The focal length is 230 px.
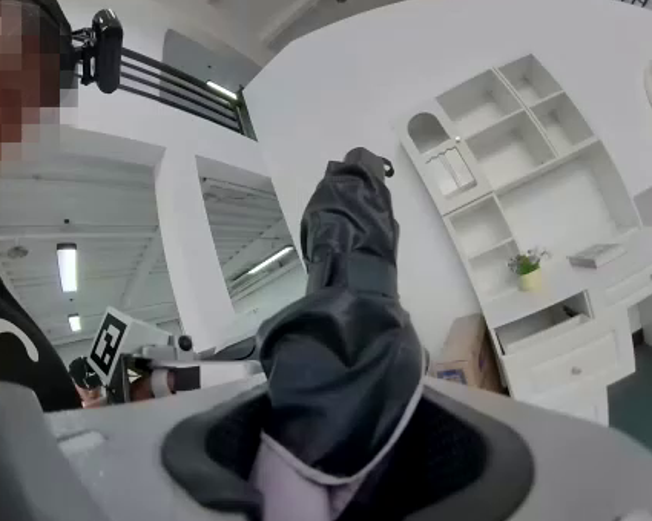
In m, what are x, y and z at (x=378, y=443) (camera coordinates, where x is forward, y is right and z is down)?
(0.074, 0.019, 0.071)

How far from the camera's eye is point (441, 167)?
1135mm

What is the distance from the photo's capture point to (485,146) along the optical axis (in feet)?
3.855

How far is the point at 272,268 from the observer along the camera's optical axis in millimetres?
4889

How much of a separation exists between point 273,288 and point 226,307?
382.3 cm

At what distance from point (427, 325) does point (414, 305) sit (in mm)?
159

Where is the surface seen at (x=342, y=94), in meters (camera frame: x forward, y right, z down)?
(1.703, 0.119, -1.404)

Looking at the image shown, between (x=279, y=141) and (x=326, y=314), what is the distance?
2353mm

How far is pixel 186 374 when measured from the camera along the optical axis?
0.515 feet

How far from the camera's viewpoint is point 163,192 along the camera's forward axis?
1.314 meters

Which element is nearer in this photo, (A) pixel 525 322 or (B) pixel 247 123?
(A) pixel 525 322

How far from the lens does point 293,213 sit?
200.6cm

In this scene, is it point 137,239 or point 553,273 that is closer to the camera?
point 553,273

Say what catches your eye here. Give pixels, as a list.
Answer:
- umbrella (347,314)

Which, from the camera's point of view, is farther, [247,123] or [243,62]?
[243,62]

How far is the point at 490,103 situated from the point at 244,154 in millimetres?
2022

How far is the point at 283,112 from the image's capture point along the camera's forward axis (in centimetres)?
206.3

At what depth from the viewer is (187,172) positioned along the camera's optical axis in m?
1.415
